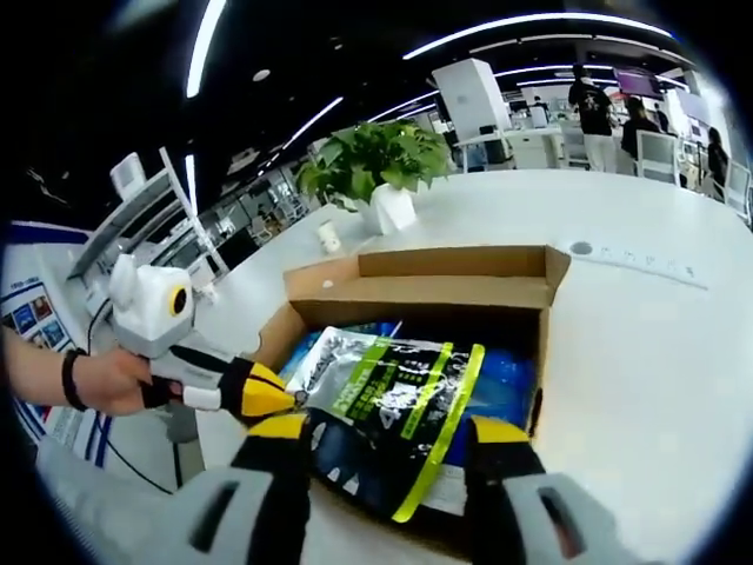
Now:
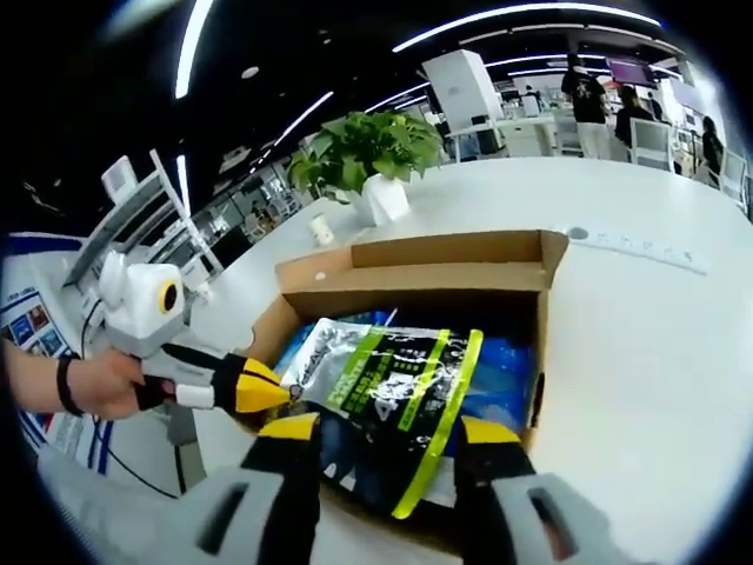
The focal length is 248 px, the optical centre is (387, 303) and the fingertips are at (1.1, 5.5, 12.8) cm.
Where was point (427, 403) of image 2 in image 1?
[430, 413]
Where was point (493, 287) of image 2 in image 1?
[496, 304]
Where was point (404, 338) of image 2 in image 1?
[408, 349]
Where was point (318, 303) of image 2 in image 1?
[324, 311]
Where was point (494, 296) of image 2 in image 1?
[497, 311]
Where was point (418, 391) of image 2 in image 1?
[421, 401]
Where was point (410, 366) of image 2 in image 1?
[413, 377]
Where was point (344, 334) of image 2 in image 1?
[349, 343]
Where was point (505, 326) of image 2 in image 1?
[506, 340]
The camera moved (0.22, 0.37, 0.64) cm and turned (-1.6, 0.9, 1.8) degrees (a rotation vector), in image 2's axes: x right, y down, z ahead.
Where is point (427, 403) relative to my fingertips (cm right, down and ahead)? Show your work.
Same point in image 1: (430, 413)
Lens distortion: small
With the camera's turn undone = (430, 413) rotated by (1.6, -0.9, -1.8) degrees = (429, 403)
Parallax in x = 429 - 427 = 2 px, too small to triangulate
Estimated depth: about 13.7 cm
Right of the camera: about 2.4 cm
Down from the camera: about 5.9 cm
From the fingertips = (right, down, depth) - fingertips = (2.4, 5.9, 13.7) - (1.1, 5.5, 12.8) = (1.3, 0.4, 0.9) cm
Would the fingertips close on that exact spot? maybe
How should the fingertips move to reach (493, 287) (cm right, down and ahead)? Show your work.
Same point in image 1: (496, 304)
Lens distortion: small
With the camera's turn undone = (496, 304) rotated by (1.6, -0.9, -1.8) degrees = (491, 294)
Parallax in y = 294 - 287 = 7 px, too small to triangulate
Estimated depth: about 15.9 cm
Right of the camera: about 7.3 cm
Down from the camera: about -1.0 cm
From the fingertips = (right, down, depth) - fingertips = (7.3, -1.0, 15.9) - (1.1, 5.5, 12.8) = (6.2, -6.5, 3.1) cm
Would the fingertips close on that exact spot? no
